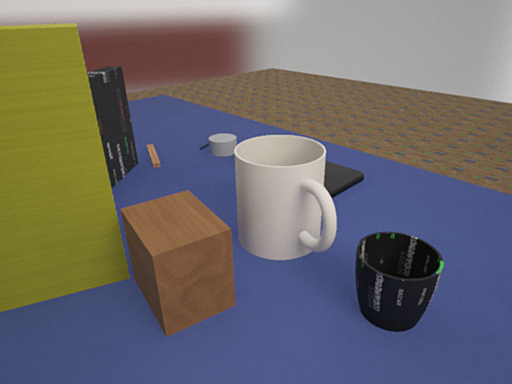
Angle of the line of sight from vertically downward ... 63°
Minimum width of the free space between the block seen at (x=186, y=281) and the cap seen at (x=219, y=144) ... 23.5 cm
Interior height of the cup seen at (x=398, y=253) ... 4.5 cm
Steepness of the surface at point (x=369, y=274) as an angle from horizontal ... 89°
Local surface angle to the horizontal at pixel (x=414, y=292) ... 87°
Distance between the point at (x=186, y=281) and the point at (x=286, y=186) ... 10.3 cm
